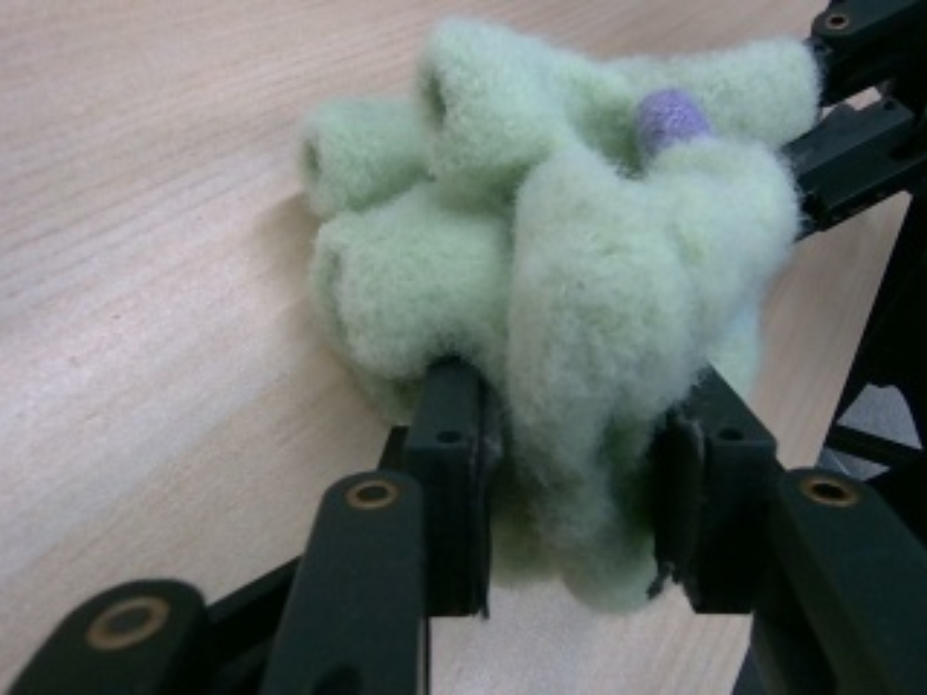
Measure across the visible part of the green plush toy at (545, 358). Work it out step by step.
True size ≈ 8.2 cm
Endpoints: (534, 573), (563, 50)
Size in the image = √((563 − 534)² + (573 − 50)²) = 524 px
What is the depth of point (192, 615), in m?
0.053
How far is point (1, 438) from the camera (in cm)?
8.2
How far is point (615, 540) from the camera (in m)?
0.089
